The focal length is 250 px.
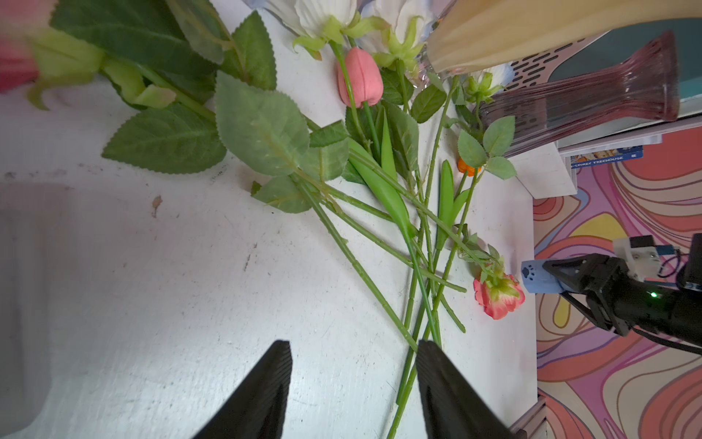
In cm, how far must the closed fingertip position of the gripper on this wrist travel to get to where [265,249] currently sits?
9.6

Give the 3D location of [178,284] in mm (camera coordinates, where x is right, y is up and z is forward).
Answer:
(-93, -35, 132)

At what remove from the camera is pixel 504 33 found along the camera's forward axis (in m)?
0.208

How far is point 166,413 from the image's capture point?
0.411 feet

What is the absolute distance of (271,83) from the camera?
4.82 inches

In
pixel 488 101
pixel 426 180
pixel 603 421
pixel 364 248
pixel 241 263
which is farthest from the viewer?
pixel 603 421

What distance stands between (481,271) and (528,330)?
296 mm

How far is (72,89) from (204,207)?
71 millimetres

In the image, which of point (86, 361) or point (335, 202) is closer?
point (86, 361)

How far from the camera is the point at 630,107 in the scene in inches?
11.81

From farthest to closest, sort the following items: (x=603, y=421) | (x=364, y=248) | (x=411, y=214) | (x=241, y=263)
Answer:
(x=603, y=421) → (x=411, y=214) → (x=364, y=248) → (x=241, y=263)

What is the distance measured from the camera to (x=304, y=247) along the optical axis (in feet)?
0.608

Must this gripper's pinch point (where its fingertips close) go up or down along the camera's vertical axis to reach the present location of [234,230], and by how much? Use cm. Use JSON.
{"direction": "up", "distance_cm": 4.2}

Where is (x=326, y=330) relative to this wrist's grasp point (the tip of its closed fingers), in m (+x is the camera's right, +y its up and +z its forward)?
(-0.020, -0.034, 0.098)

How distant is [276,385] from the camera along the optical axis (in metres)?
0.080

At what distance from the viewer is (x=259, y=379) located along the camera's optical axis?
7.2 cm

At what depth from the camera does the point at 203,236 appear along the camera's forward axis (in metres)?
0.141

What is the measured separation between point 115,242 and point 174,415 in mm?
88

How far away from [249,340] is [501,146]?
36.5 cm

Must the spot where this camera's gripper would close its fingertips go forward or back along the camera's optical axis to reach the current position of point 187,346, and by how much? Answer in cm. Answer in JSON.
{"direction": "forward", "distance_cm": 3.7}

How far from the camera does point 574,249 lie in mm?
634

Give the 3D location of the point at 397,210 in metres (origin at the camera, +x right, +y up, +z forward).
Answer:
(0.041, 0.005, 0.221)

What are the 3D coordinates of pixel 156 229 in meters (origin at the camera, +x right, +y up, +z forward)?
(-0.102, -0.007, 0.128)

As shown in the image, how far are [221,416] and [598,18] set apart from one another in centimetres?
28.9

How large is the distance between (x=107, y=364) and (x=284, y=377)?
0.091 meters

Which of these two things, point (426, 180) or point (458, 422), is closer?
point (458, 422)

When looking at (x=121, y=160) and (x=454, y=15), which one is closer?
(x=121, y=160)
